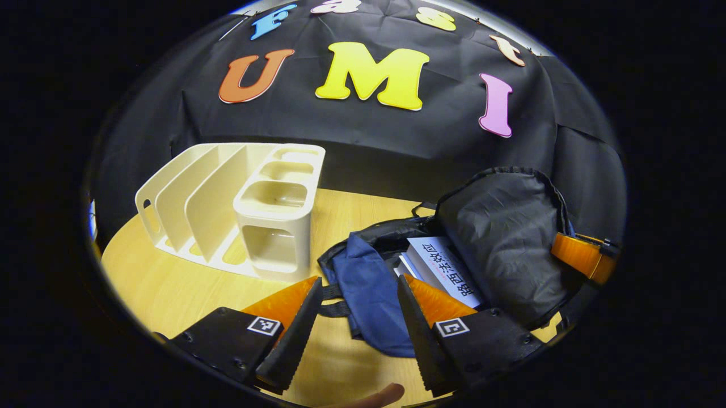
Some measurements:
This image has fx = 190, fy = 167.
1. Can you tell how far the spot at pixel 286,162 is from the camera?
28.6 centimetres or so.
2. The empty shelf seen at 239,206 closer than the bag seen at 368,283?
yes
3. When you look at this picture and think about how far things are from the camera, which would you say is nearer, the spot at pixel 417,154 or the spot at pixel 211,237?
The closer one is the spot at pixel 211,237.
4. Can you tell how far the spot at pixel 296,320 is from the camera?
It's roughly 7.5 centimetres from the lens.
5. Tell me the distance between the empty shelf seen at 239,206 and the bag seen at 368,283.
Around 21.6 centimetres.
